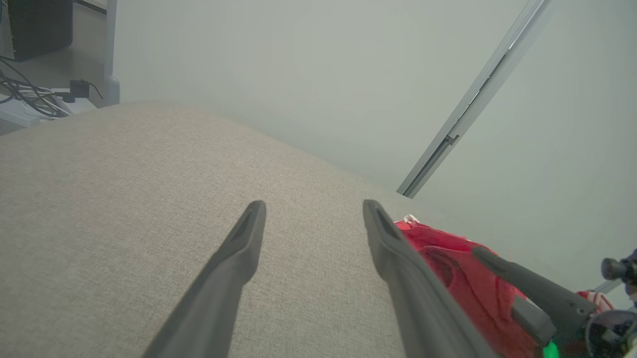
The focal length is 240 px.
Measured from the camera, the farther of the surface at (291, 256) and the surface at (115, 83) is the surface at (115, 83).
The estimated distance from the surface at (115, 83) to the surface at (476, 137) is 109.4 cm.
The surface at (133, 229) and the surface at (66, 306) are 6.9 cm apart.
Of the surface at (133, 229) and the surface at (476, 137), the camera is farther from the surface at (476, 137).
